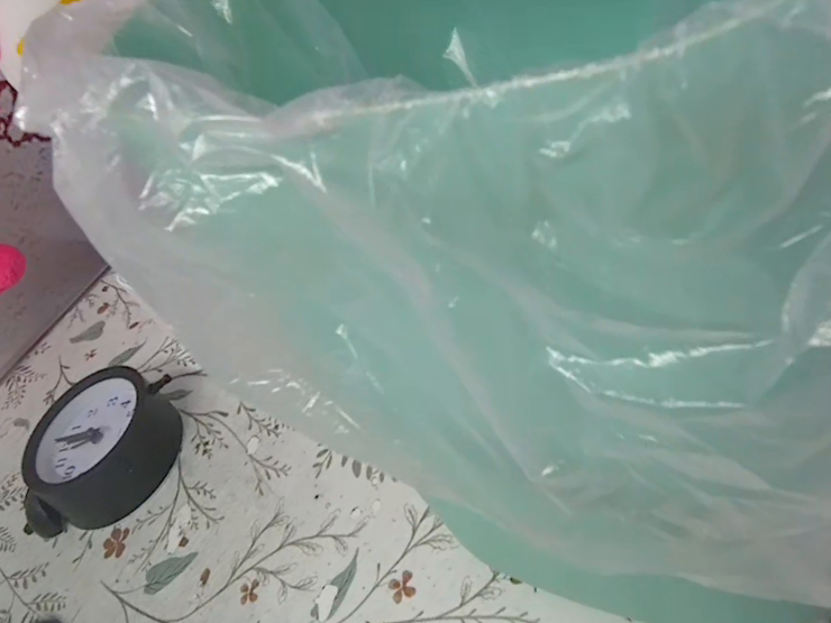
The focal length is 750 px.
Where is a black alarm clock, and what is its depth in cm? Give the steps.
Pixel: (100, 454)
Edges: (22, 464), (182, 432)
Apparent span = sqrt((182 - 22)**2 + (464 - 432)**2) = 163 px
Real span ~ 9.7 cm
Distance = focal length * real span / apparent span = 750 * 9.7 / 163 = 44.6 cm
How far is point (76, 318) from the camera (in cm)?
63.5
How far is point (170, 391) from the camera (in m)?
0.526
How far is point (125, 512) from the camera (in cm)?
45.6
